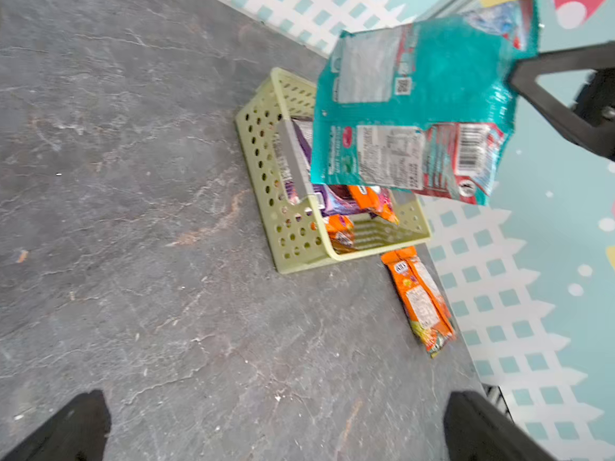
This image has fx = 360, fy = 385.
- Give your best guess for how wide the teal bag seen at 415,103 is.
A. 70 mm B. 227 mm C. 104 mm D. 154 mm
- D. 154 mm
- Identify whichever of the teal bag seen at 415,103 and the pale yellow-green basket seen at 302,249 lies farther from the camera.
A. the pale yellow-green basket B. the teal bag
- A. the pale yellow-green basket
